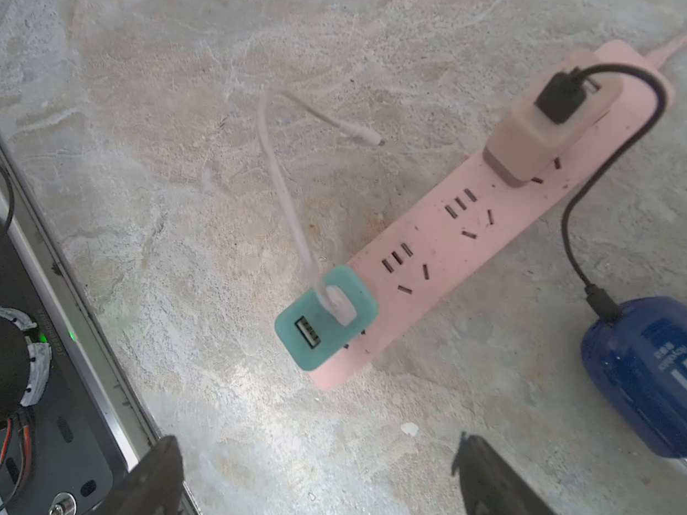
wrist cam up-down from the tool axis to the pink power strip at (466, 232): Up by 0.6 cm
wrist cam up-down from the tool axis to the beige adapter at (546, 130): Up by 5.8 cm
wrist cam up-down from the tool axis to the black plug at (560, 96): Up by 7.1 cm
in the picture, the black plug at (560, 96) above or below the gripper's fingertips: Above
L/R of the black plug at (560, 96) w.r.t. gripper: Right
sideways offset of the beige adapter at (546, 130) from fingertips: Right by 8.9 cm
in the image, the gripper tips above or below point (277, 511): Above
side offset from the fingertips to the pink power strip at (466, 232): Right by 7.4 cm
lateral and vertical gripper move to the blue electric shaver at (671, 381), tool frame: Right by 15.7 cm, then down by 3.9 cm
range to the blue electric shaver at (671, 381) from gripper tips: 17.3 cm
